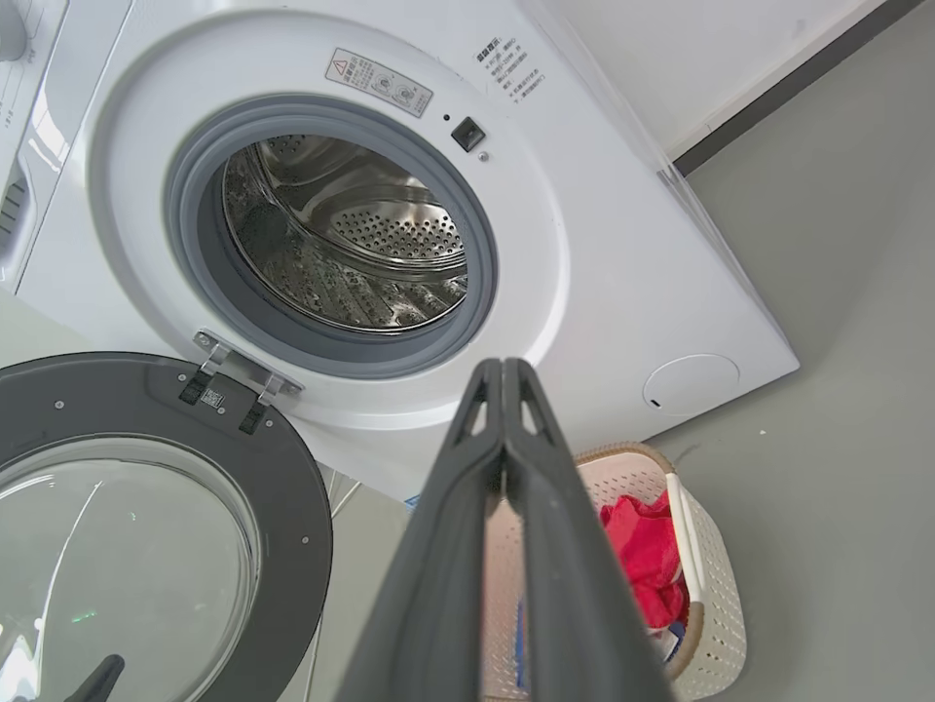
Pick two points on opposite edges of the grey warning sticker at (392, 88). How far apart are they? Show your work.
True size ≈ 8.1 cm
Endpoints: (331, 61), (428, 104)
Size in pixels = √((428 - 331)² + (104 - 61)²) = 106 px
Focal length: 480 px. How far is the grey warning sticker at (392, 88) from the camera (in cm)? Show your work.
Distance from the camera = focal length × true size / size in pixels = 480 × 8.1 / 106 = 36.7 cm
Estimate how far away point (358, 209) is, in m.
0.870
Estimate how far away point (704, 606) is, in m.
0.388
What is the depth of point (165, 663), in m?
0.504
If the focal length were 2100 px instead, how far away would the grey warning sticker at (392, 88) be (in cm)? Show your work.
Distance from the camera = focal length × true size / size in pixels = 2100 × 8.1 / 106 = 160.5 cm
